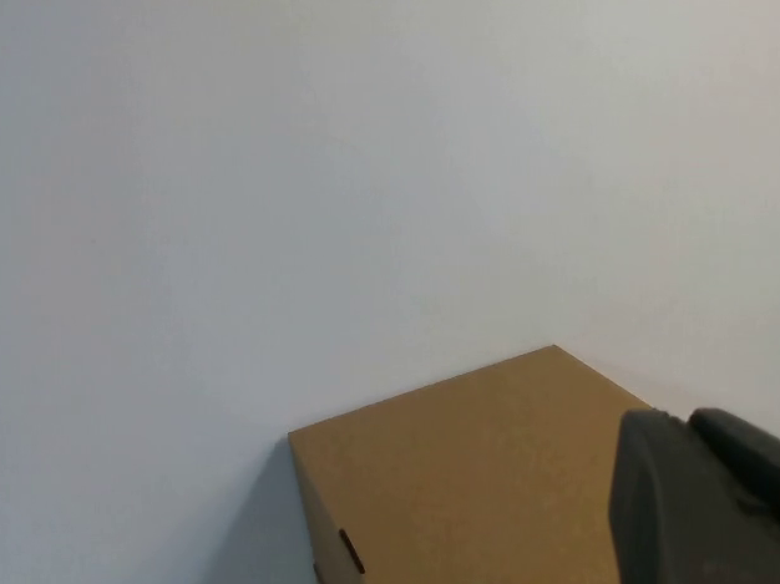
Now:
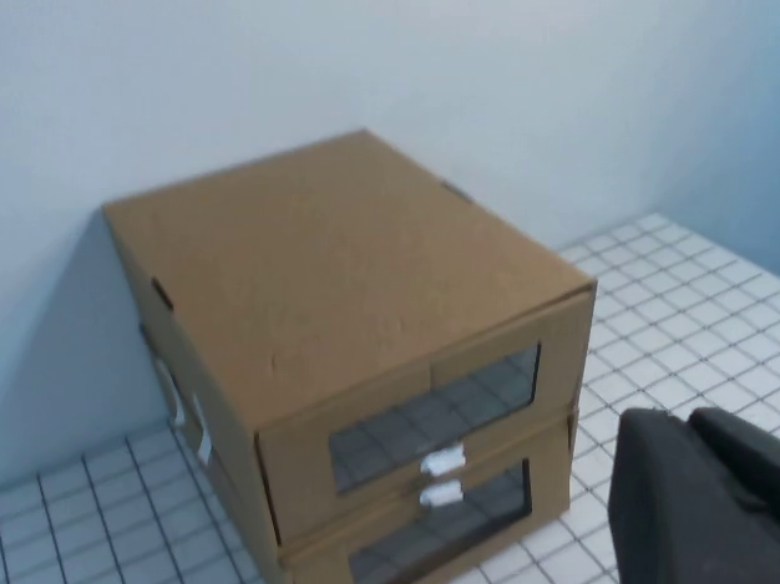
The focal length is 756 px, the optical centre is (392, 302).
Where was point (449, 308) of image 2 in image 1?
out of view
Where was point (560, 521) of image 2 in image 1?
out of view
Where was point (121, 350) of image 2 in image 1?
out of view
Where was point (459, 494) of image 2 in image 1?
out of view
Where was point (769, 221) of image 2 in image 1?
out of view
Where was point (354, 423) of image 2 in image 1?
out of view
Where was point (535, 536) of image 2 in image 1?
out of view
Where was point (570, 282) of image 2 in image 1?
out of view
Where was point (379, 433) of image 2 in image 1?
out of view
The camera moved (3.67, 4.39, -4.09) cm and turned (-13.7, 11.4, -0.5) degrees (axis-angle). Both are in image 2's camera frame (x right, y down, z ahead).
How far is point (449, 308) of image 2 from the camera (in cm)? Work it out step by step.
Same point in image 1: out of view, so can't triangulate
Depth by eye: about 52.6 cm
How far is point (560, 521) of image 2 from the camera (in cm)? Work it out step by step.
Same point in image 1: out of view, so can't triangulate
Depth by eye: about 71.7 cm
